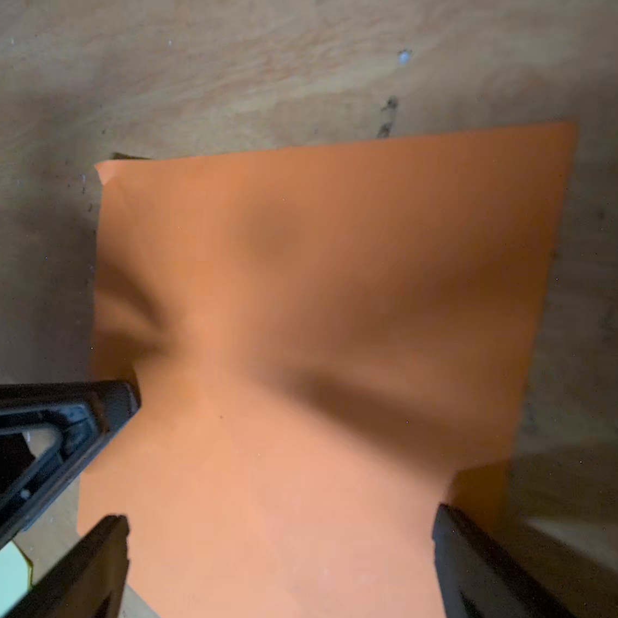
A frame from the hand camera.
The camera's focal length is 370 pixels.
Fingertips to the orange sheet at [322, 286]: how far, in inches? Return JSON.
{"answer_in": 2.7}
